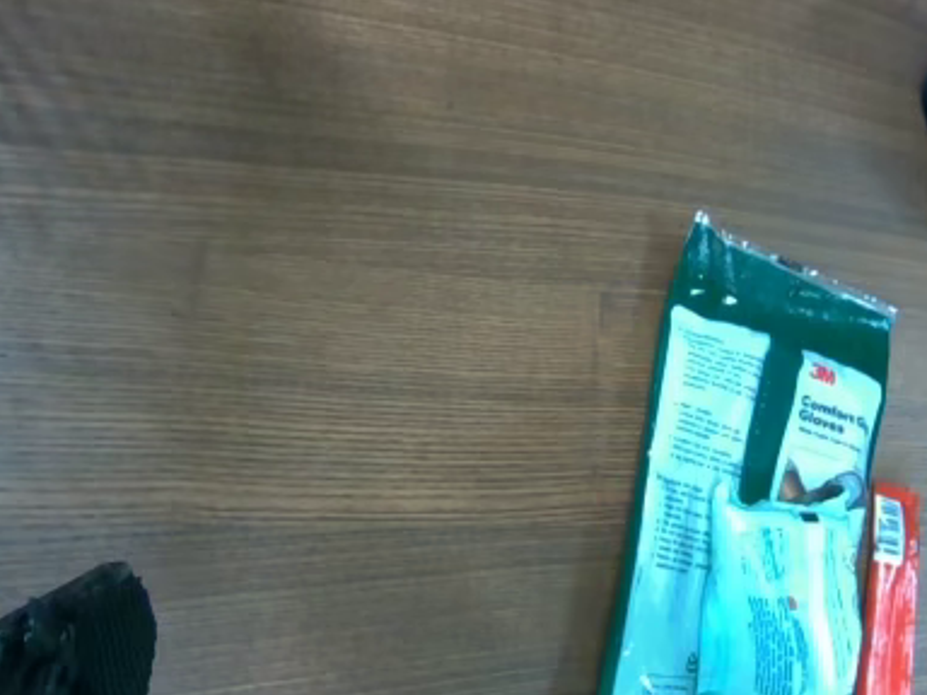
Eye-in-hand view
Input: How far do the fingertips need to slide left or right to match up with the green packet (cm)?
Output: From here, 10.2 cm right.
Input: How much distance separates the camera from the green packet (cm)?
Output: The depth is 37.2 cm.
